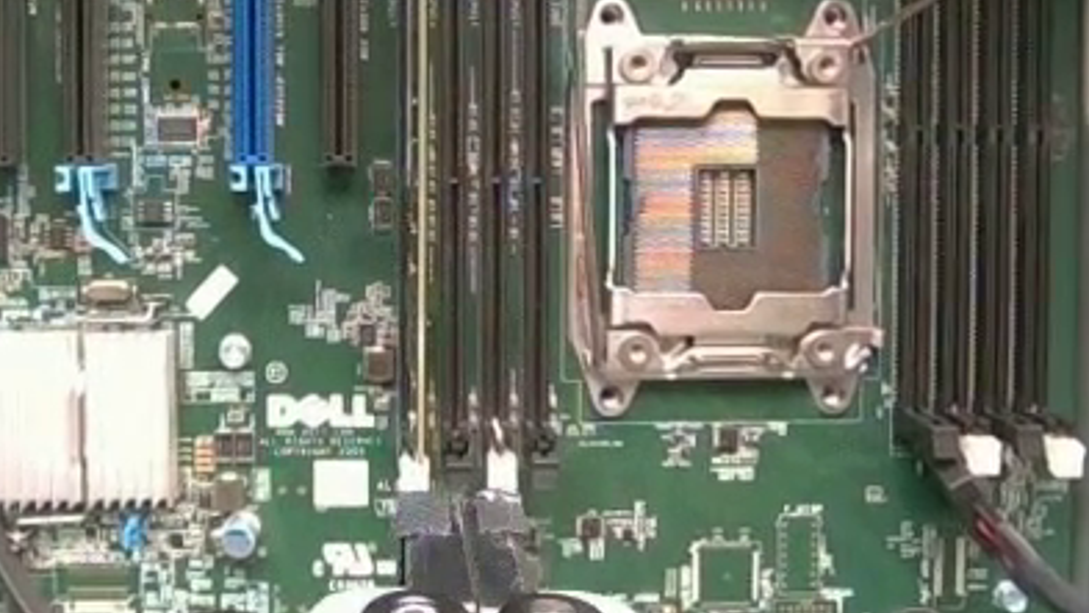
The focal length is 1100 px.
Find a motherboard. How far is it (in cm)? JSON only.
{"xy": [441, 128], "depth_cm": 26.6}
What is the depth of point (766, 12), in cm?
27.0
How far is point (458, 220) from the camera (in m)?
0.27
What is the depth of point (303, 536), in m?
0.27
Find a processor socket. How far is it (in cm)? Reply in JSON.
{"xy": [727, 148], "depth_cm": 26.8}
